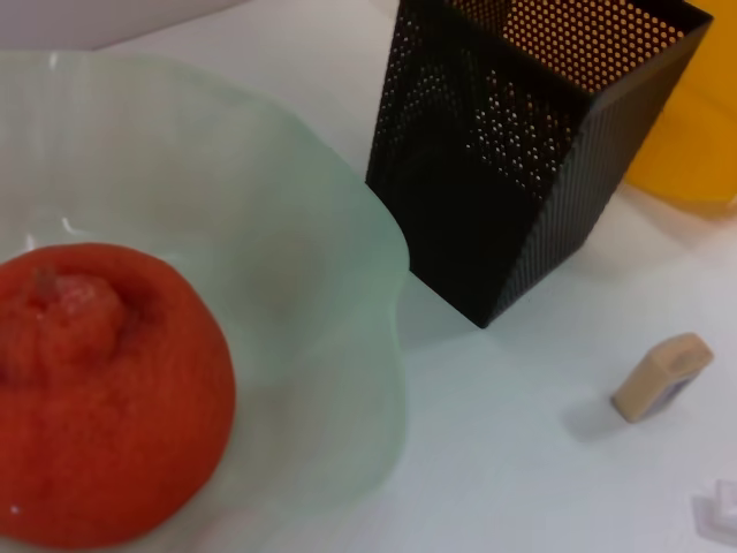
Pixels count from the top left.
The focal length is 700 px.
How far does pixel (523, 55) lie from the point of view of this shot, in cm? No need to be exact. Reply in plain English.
In this image, the depth of pixel (523, 55) is roughly 19 centimetres.
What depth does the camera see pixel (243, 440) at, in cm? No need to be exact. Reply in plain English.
Measured from the camera, pixel (243, 440) is 22 centimetres away.
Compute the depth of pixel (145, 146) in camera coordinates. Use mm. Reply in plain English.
The camera sees pixel (145, 146) at a depth of 258 millimetres.
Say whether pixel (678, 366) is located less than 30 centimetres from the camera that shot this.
Yep
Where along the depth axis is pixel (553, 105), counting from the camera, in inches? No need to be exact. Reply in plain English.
Pixel (553, 105) is at a depth of 8 inches.
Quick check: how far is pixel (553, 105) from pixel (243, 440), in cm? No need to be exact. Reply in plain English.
The 3D distance between pixel (553, 105) and pixel (243, 440) comes to 14 centimetres.
